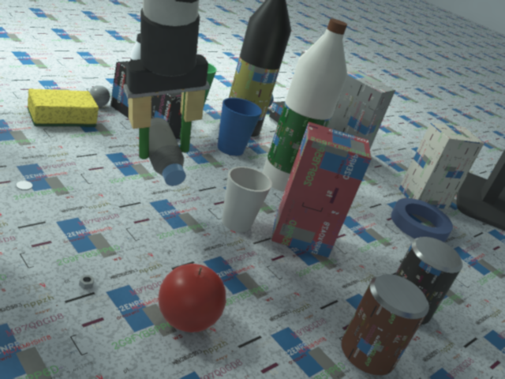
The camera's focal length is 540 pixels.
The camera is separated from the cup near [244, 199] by 81.0 centimetres.
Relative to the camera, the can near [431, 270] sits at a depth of 72.2 centimetres.
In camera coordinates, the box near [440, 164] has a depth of 103.7 centimetres.
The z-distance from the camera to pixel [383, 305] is 62.1 centimetres.
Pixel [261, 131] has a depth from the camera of 119.6 centimetres.
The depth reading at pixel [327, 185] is 79.3 centimetres.
